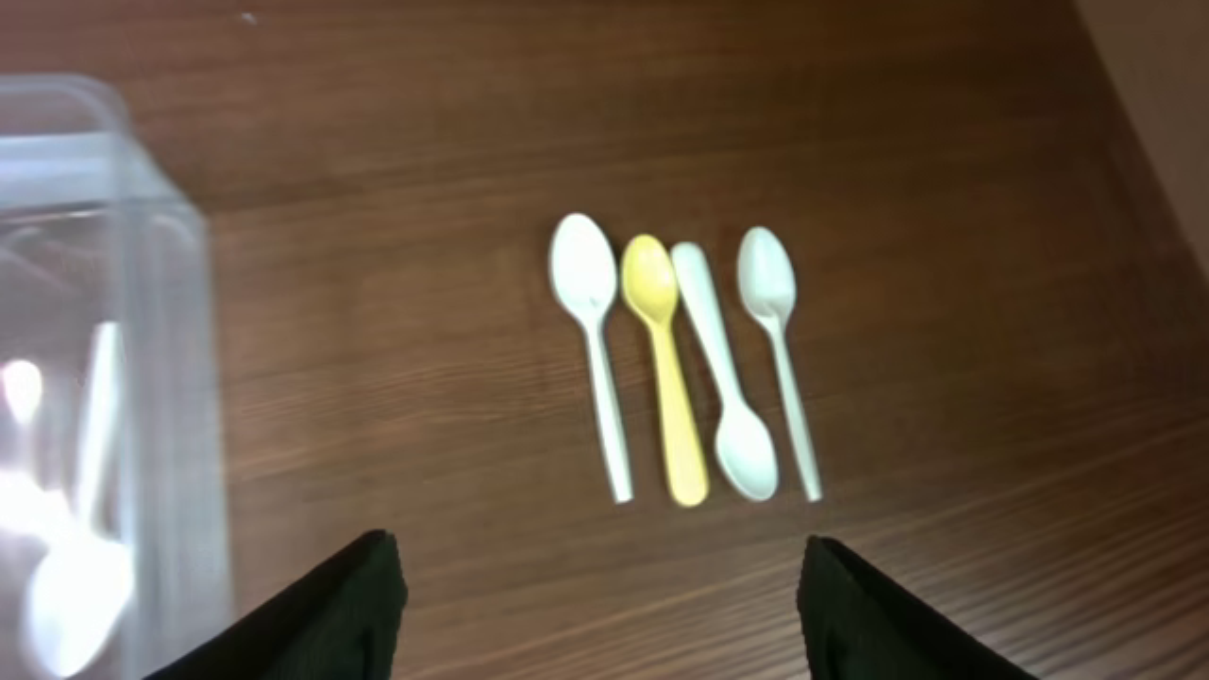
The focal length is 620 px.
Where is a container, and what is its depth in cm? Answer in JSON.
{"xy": [110, 454], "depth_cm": 30.6}
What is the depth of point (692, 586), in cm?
34.0
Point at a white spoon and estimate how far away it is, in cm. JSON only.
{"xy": [766, 271], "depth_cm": 37.1}
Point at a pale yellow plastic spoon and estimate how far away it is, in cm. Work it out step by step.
Position in the image: (648, 274)
Edge pixels: (640, 237), (693, 504)
Apparent span = sqrt((693 - 640)^2 + (504 - 237)^2) = 272 px
True span ≈ 15.9 cm
Distance from the camera = focal length * true span / apparent span = 620 * 15.9 / 272 = 36.2 cm
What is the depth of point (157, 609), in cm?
29.9
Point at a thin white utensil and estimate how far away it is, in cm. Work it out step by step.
Position in the image: (741, 442)
Edge pixels: (693, 244), (757, 499)
Apparent span = sqrt((757 - 693)^2 + (499 - 244)^2) = 263 px
True span ≈ 15.5 cm
Distance from the camera = focal length * true span / apparent span = 620 * 15.5 / 263 = 36.5 cm
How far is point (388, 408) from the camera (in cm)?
33.8
